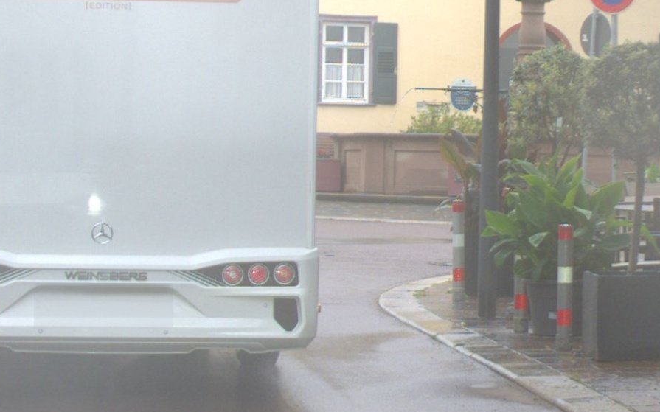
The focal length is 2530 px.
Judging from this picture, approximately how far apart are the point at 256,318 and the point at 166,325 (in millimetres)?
460

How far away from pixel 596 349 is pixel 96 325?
407 cm

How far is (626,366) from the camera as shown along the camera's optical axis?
14.9 metres

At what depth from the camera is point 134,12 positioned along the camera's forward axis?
12735mm

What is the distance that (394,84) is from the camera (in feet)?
158

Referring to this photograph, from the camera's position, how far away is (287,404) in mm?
12849

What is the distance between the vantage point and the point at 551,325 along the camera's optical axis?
17.0 metres

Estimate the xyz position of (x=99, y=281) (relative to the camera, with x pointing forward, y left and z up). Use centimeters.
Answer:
(1269, 115, -37)

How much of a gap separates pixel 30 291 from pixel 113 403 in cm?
70

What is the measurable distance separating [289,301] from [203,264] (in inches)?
18.5

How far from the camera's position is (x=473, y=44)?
1904 inches

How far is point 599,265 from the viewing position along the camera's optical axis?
1659 centimetres

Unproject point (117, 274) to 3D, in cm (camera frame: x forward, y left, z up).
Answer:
(1272, 107, -34)

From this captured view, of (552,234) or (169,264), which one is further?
(552,234)

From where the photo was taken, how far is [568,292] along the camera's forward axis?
16.6 meters

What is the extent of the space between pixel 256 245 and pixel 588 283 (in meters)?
3.47

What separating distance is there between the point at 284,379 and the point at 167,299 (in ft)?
5.78

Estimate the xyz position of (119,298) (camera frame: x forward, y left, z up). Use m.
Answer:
(12.70, 1.06, -0.46)

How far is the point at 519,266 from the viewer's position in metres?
16.5

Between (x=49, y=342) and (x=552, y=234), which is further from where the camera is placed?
(x=552, y=234)
